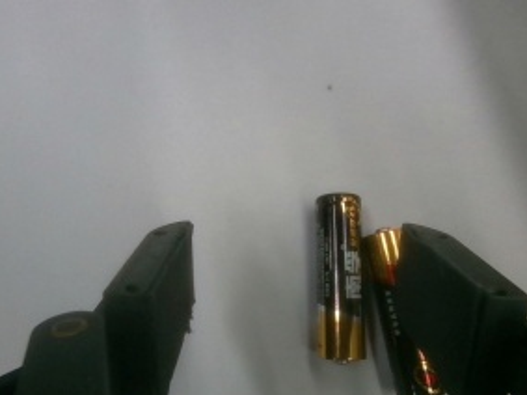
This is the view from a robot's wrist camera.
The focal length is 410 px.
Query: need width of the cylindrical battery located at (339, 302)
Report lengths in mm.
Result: Roughly 11mm.
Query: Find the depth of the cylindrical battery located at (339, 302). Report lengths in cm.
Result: Roughly 11.3cm.
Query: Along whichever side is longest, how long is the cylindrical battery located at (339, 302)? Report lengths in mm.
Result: Roughly 47mm.
